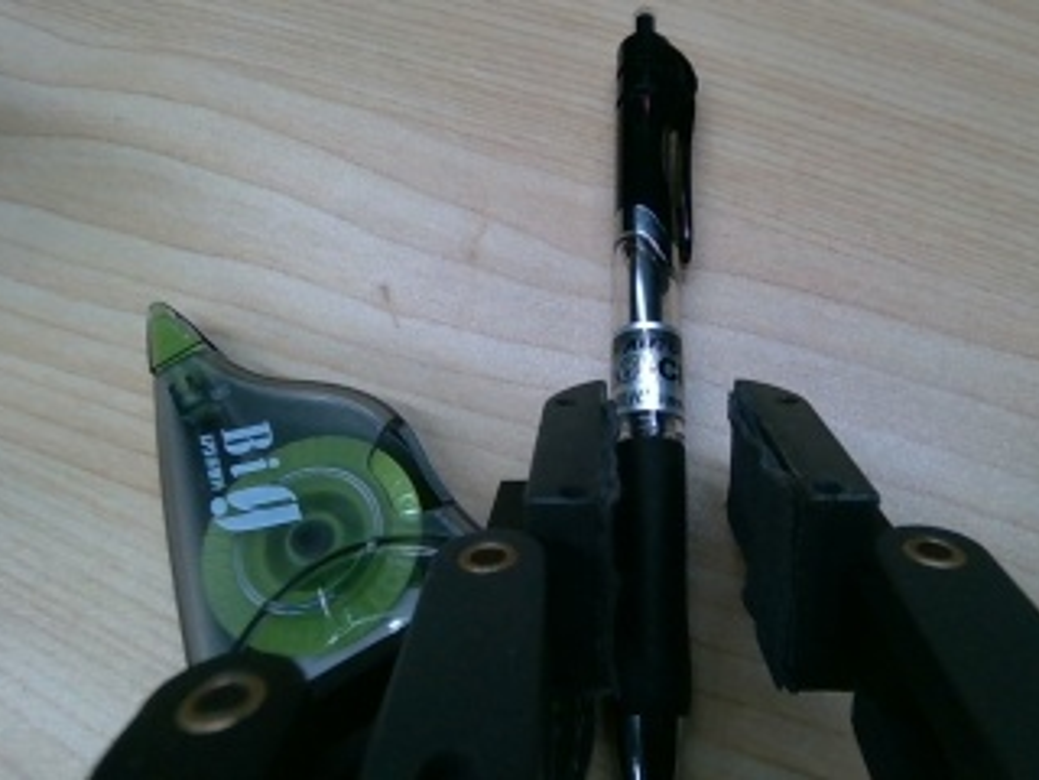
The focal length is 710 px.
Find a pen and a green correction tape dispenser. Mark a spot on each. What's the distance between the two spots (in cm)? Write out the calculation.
Pen: pixel (654, 66), depth ≈ 12.8 cm
Green correction tape dispenser: pixel (313, 511), depth ≈ 9.6 cm
Difference across the image ≈ 9.0 cm
Depth difference = 12.8 − 9.6 = 3.2 cm
Distance = √(difference across the image² + depth difference²) = √(9.0² + 3.2²) = 9.6 cm
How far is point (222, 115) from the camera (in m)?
0.148
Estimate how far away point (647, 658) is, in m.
0.085
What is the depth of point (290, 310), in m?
0.129
